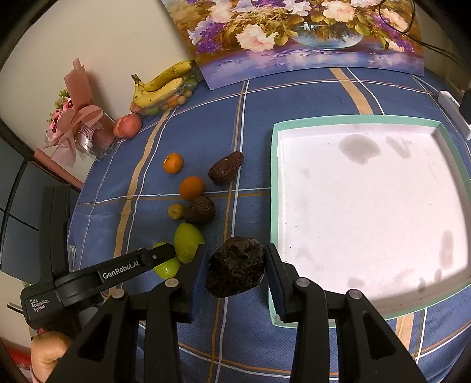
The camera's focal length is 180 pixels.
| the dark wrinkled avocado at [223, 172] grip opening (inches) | 1.2 |
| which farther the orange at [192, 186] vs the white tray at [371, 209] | orange |
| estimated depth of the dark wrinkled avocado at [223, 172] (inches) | 8.9 |
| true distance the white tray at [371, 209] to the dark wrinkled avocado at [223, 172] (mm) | 184 |
